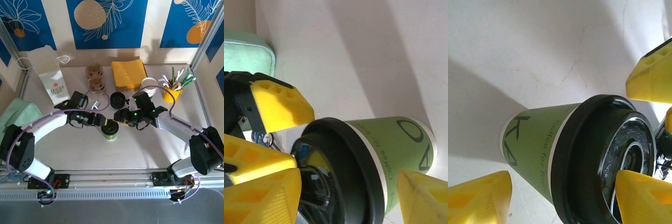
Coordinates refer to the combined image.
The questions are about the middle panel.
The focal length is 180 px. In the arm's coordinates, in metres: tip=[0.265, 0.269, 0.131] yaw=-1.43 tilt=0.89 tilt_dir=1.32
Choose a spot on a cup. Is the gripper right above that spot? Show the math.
Cup: pixel (403, 144)
Where the gripper would land: (364, 170)
Gap right in the image: about -0.006 m (measured in the arm's xy plane; from this camera angle, the point appears right of the landing spot)
Gap up in the image: about 0.003 m
Image right, in the arm's axes = (cos(yaw), sin(yaw)) = (cos(-1.43), sin(-1.43)) = (0.140, -0.990)
Image up, in the arm's axes = (-sin(yaw), cos(yaw)) = (0.990, 0.140)
Move = gap right * image right + gap up * image up = -0.006 * (0.140, -0.990) + 0.003 * (0.990, 0.140) = (0.002, 0.006) m
Goal = tip + move = (0.265, 0.269) + (0.002, 0.006) = (0.267, 0.275) m
Distance to move = sqrt(0.002^2 + 0.006^2) = 0.006 m
Lined up (within 0.02 m)? 0.006 < 0.02, so yes
